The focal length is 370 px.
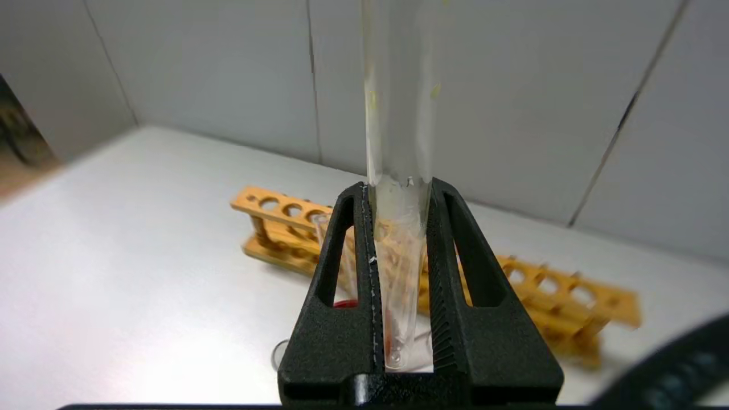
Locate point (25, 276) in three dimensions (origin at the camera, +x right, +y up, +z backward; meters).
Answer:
(-0.409, -0.080, -0.440)

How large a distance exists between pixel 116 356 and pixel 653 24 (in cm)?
61.7

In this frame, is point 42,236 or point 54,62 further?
point 54,62

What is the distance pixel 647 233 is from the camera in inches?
19.15

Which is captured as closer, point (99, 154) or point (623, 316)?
point (623, 316)

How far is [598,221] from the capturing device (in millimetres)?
504

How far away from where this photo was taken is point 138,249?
0.482 meters

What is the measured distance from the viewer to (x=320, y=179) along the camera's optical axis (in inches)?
23.92

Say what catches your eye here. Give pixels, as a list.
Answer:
- clear glass test tube (398,114)

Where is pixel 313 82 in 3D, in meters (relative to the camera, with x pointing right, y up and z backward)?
(-0.080, 0.189, -0.550)

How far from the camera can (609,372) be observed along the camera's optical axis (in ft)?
1.185

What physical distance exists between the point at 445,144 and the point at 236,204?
294mm

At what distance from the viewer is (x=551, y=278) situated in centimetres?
34.3

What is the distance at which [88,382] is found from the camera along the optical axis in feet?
1.131

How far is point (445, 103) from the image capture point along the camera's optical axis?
0.488 m

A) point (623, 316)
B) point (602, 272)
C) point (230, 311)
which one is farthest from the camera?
point (602, 272)

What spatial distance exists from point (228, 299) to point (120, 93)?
56.1 cm

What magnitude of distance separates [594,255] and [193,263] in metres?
0.517
